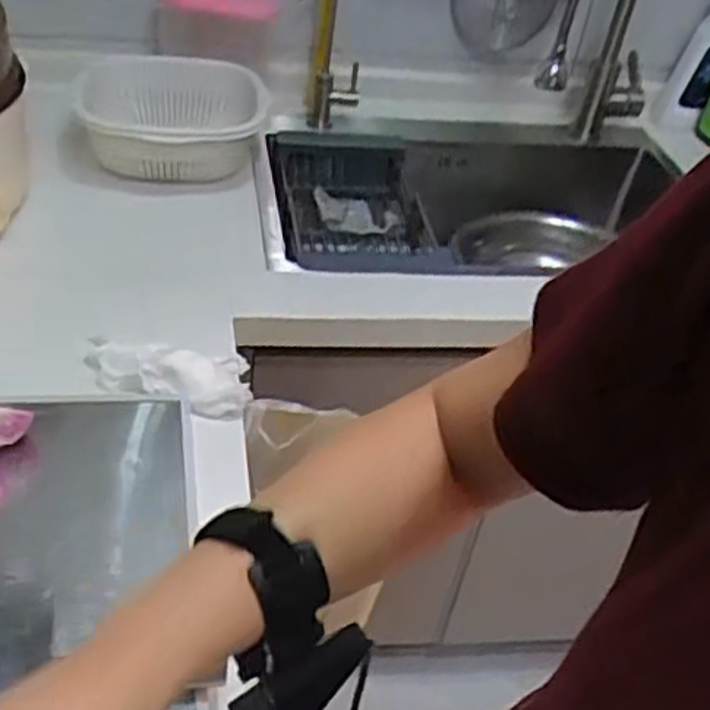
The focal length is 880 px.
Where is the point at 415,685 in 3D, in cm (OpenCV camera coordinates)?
(10.2, 56.7, 149.8)

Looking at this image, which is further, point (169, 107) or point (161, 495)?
point (169, 107)

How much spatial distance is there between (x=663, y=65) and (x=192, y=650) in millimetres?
1312

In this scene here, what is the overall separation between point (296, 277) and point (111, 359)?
272 millimetres

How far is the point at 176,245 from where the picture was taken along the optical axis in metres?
1.210

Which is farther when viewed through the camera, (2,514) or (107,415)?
(107,415)

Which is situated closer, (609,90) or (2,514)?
(2,514)

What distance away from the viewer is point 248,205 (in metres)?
1.232

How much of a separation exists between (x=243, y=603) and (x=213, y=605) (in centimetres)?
1.4

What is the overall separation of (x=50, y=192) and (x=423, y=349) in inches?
19.65

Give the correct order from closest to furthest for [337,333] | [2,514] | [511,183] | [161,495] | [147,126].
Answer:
1. [2,514]
2. [161,495]
3. [337,333]
4. [147,126]
5. [511,183]

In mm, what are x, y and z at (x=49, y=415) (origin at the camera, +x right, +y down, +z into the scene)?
(-269, 52, 756)

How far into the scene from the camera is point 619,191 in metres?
1.447

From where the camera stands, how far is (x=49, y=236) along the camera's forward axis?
111.2 cm

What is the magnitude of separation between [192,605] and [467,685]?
1262 mm

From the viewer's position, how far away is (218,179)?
1.174 meters

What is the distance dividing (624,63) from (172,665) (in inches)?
49.40

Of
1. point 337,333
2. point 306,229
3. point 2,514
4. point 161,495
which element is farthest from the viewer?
point 306,229

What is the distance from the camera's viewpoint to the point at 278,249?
1.048 metres

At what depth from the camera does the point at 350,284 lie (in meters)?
1.077

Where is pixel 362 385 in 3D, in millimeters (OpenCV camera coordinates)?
(8, 37, 1041)

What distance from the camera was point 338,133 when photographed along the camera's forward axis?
1.339 metres

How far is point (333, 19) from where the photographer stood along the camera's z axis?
117.1 centimetres
